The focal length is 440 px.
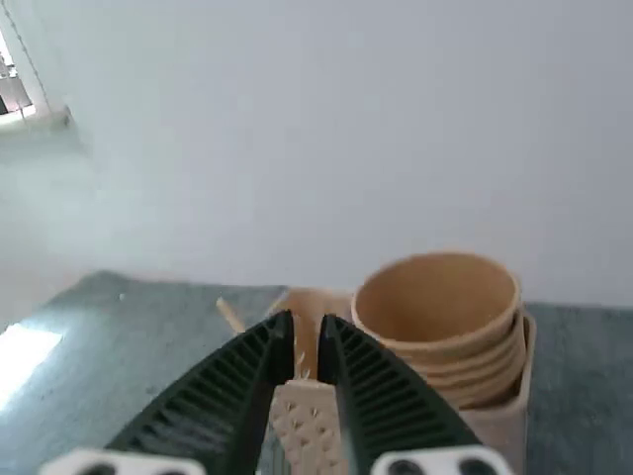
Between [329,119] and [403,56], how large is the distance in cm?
9.6

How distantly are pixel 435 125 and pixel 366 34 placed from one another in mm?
103

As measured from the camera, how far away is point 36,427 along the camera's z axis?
0.451 metres

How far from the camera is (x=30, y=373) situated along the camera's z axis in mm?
539

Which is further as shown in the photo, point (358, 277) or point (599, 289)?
point (358, 277)

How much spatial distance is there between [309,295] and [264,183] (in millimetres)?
267

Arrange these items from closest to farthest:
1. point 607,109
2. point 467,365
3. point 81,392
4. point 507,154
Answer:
point 467,365, point 607,109, point 507,154, point 81,392

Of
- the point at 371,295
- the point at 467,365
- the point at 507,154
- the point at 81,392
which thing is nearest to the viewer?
the point at 467,365

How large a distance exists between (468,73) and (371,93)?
0.293 feet

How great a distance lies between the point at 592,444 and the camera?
1.044 ft

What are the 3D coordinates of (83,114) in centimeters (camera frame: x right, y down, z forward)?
(-32.1, -16.4, 59.3)

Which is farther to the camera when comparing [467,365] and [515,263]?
[515,263]

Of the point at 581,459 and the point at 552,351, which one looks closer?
the point at 581,459

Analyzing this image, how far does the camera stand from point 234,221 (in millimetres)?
584

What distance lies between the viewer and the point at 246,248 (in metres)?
0.601

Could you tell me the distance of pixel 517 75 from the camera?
0.371 m

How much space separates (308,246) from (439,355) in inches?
15.47

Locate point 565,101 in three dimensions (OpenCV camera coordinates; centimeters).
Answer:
(19.6, -11.2, 36.7)

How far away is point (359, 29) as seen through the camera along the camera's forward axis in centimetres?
40.0

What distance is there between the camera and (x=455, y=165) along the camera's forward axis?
1.414 ft

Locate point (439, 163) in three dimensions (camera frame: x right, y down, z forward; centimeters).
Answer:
(11.1, -7.3, 43.7)

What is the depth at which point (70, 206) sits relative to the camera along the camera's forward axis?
0.707 meters

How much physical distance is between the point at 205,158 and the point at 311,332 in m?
0.326
